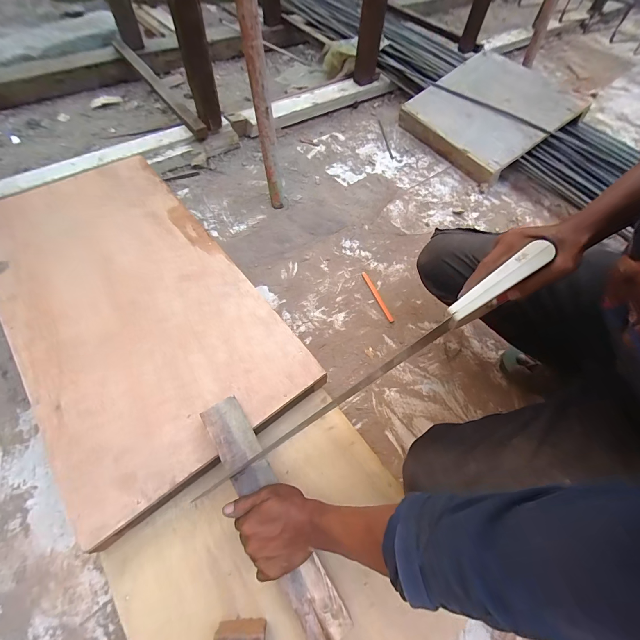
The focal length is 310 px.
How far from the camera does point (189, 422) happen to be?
0.485 meters

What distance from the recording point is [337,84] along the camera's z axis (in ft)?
4.025

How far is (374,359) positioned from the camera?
26.67 inches

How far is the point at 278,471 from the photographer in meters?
0.502

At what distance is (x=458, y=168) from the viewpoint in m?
1.070

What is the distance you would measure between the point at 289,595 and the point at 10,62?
6.499ft

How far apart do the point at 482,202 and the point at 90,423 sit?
1145 mm

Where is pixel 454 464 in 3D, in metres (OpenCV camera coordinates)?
(0.162, 0.173, 0.372)

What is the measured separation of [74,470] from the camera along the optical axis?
443 mm

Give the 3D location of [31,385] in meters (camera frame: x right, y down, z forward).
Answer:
(-0.470, 0.106, 0.504)

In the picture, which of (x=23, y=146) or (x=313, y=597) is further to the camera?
(x=23, y=146)

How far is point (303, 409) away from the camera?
552 mm

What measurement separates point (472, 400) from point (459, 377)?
53 mm

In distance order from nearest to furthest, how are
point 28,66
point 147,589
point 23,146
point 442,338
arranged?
1. point 147,589
2. point 442,338
3. point 23,146
4. point 28,66

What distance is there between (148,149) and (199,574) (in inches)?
42.51

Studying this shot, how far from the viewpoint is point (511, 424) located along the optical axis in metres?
0.402

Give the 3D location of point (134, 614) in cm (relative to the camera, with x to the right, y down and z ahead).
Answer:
(-24.3, 38.5, 40.6)

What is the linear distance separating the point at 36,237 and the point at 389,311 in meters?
0.794

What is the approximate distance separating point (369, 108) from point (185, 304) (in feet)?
3.877

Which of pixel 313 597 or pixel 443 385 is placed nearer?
pixel 313 597

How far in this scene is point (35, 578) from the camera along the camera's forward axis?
1.518 feet

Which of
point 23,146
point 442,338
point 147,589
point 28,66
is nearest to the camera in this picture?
point 147,589

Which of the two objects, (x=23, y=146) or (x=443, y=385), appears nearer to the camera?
(x=443, y=385)
